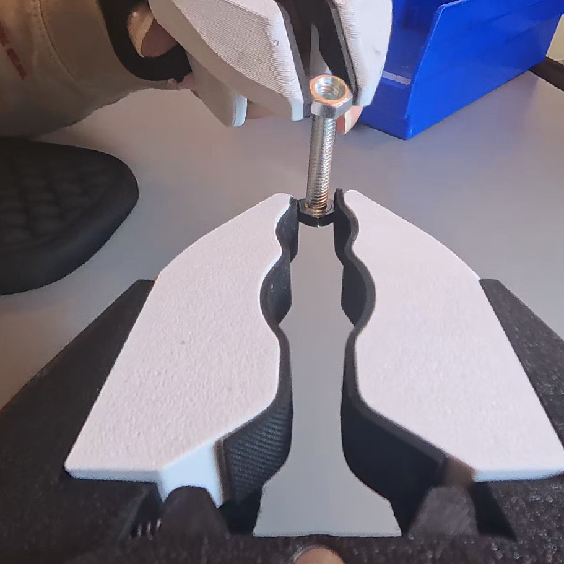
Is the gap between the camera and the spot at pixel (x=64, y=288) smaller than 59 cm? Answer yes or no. yes
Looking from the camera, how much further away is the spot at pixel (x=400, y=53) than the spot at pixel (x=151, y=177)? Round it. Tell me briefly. 18 cm.
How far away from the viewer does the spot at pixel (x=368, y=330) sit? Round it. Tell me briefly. 8 cm or so.
